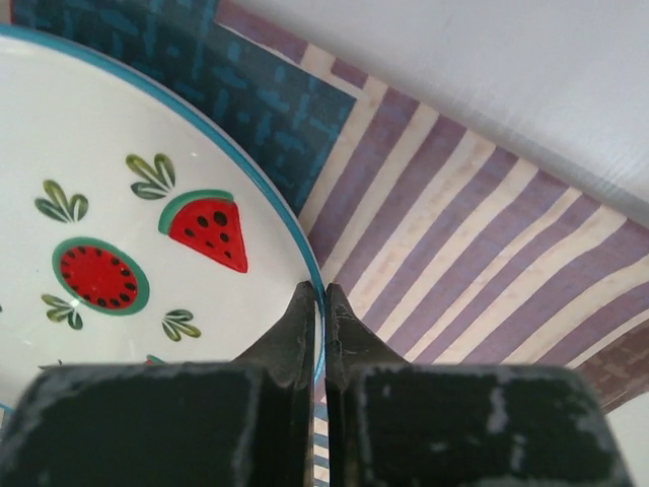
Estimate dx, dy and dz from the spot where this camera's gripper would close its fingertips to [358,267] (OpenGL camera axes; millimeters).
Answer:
(15, 9, -10)

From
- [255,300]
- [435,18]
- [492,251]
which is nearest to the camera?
[435,18]

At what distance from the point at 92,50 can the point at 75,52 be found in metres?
0.011

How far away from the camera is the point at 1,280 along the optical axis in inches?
7.03

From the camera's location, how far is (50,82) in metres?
0.121

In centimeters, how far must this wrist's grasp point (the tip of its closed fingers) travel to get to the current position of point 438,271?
4.7

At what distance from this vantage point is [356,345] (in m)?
0.088

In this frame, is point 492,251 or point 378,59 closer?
point 378,59

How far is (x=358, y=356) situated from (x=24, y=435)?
0.059 metres

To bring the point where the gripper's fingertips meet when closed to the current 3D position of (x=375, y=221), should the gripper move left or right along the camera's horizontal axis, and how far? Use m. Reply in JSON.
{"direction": "right", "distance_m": 0.020}

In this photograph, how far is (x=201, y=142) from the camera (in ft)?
0.410

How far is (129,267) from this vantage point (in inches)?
6.76

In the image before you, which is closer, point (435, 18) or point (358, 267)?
point (435, 18)

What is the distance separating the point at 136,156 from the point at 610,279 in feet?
0.585

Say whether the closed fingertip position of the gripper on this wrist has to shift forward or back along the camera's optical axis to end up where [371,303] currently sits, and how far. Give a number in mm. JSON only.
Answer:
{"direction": "forward", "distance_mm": 20}

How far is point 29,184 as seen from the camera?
152 millimetres

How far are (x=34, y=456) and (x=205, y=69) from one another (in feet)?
0.382

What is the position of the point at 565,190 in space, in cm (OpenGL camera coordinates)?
(7.8, 1.8, -12.8)

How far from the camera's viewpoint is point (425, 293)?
16.2cm

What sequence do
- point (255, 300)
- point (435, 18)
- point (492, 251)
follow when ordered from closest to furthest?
point (435, 18), point (492, 251), point (255, 300)

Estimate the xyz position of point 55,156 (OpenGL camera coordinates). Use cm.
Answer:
(-9.9, 3.2, -14.2)

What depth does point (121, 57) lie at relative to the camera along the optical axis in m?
0.122

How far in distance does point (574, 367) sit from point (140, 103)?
7.96 inches

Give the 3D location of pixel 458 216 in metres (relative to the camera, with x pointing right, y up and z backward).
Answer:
(0.047, 0.010, -0.140)

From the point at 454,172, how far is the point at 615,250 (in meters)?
0.065

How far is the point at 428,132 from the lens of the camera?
0.123 meters

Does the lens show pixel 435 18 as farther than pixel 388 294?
No
